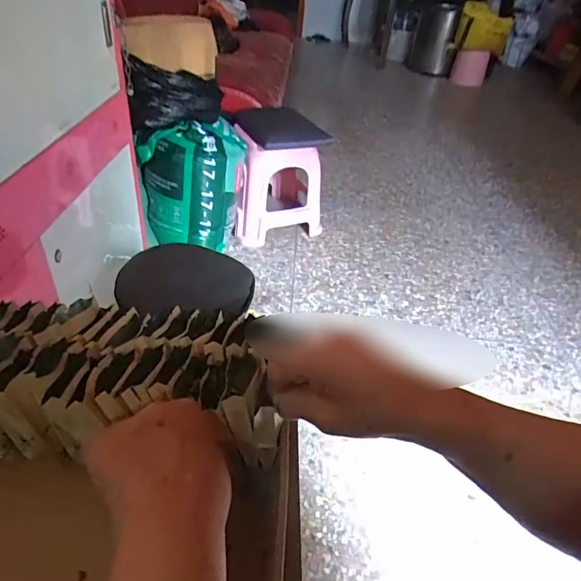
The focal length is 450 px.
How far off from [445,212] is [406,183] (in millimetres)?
307

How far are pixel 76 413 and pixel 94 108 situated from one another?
3.666 ft

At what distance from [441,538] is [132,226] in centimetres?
126.8

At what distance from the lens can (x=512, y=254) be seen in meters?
1.838

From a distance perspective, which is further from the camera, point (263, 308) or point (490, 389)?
point (263, 308)

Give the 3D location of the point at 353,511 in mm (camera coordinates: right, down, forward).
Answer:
(128, 455, 924)

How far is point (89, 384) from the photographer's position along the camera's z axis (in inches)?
13.30

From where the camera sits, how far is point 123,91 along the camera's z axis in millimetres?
1116

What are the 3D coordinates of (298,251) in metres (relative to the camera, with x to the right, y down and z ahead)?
(0.029, -0.147, 1.724)

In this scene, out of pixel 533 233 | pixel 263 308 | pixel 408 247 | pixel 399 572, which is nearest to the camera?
pixel 399 572

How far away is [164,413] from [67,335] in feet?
0.479

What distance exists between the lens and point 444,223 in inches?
78.35

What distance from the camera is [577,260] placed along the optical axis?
184.5 centimetres

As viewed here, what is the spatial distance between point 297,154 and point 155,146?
1.718ft

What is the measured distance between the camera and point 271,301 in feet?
4.891

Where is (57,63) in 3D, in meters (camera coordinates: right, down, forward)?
(-0.575, -0.560, 1.100)

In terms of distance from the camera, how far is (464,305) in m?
1.525

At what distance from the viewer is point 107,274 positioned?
155.6cm

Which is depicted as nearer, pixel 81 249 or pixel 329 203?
pixel 81 249

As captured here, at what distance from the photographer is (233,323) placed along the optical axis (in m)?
0.393

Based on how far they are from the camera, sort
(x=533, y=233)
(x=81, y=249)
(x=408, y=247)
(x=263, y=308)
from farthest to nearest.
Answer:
(x=533, y=233) → (x=408, y=247) → (x=81, y=249) → (x=263, y=308)

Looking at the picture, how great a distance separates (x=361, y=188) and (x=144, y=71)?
1.254 m

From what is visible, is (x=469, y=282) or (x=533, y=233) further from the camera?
(x=533, y=233)
